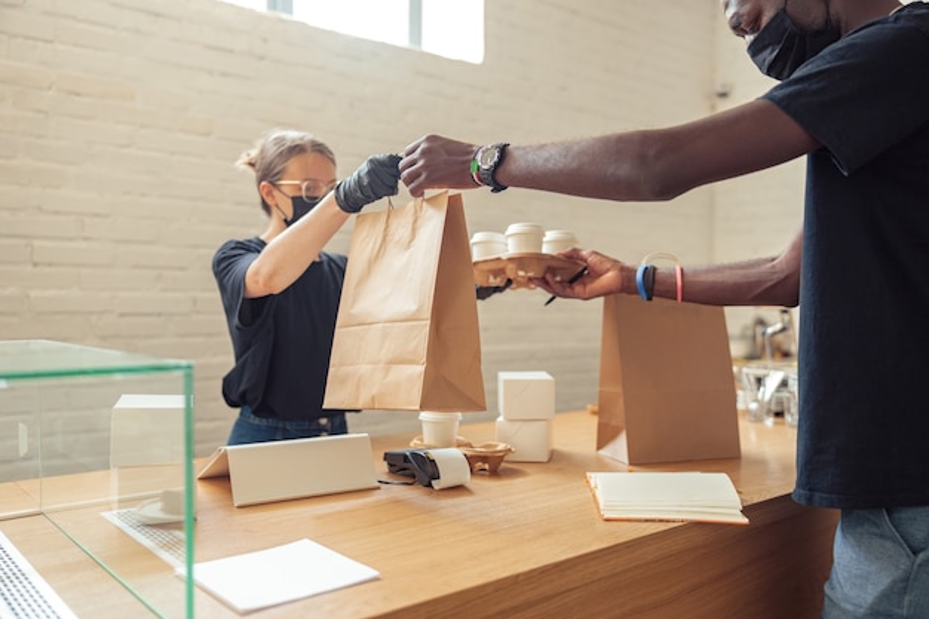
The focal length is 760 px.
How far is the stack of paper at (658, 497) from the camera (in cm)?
125.3
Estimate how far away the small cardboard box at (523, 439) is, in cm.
163.7
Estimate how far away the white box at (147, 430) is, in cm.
76.3
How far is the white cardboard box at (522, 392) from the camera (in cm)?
164.4
